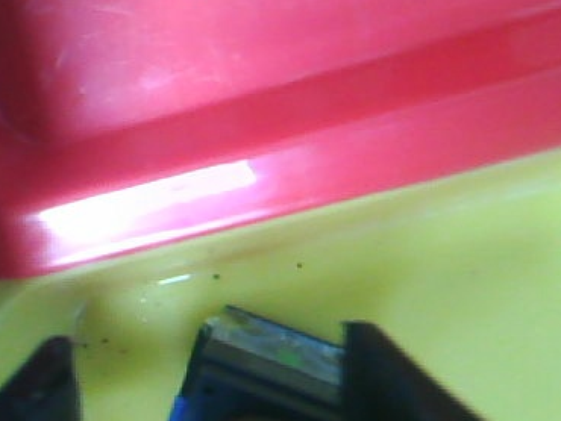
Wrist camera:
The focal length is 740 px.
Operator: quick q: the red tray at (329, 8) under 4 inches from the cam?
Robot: No
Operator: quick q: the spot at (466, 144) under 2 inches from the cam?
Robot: No
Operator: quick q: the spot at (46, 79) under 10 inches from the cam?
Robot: Yes
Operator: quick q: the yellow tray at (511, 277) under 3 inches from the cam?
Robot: No
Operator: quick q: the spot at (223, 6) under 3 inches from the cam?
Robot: No
